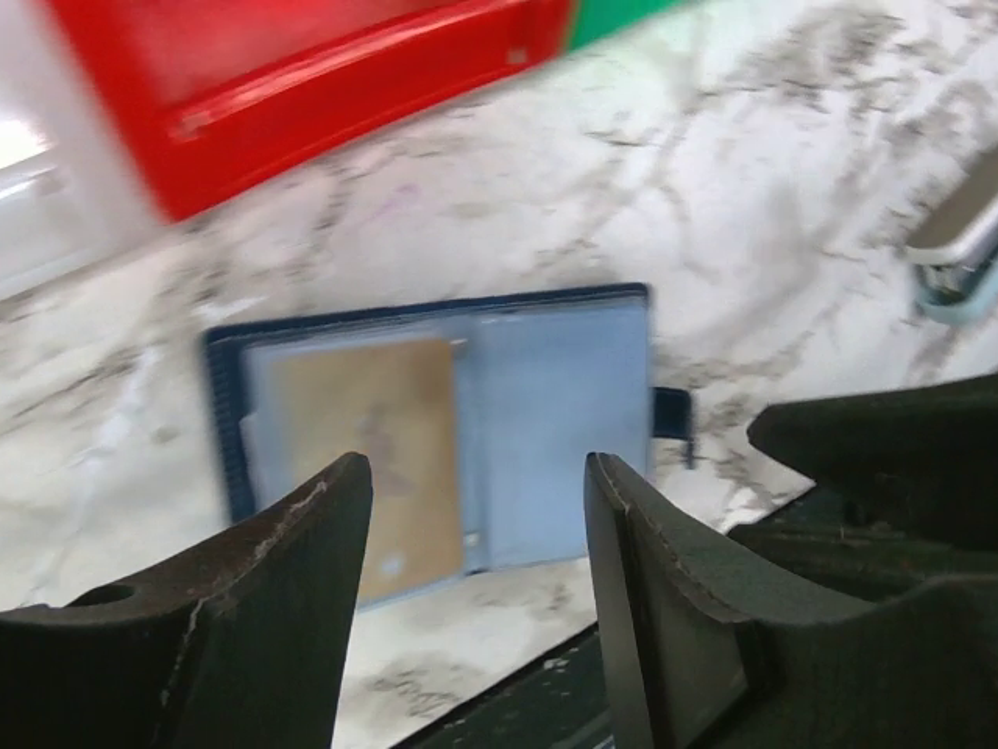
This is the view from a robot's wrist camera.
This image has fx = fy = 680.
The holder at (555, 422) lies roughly 9.9 centimetres from the fingertips.
